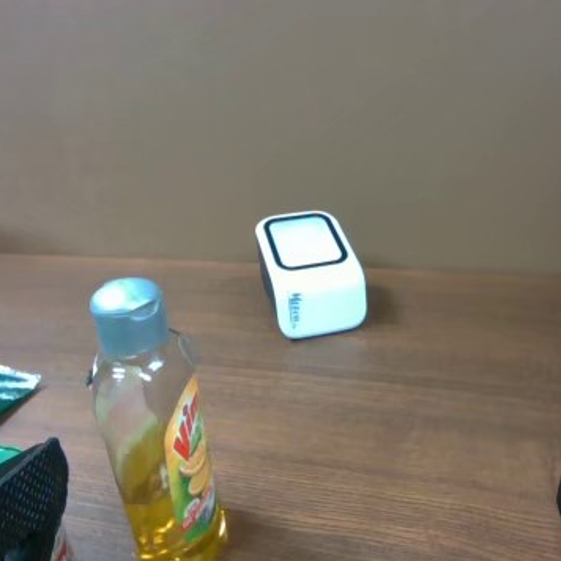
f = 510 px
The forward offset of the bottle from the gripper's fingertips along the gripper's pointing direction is 11.2 centimeters.
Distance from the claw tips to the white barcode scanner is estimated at 39.0 centimeters.
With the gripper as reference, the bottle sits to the left.
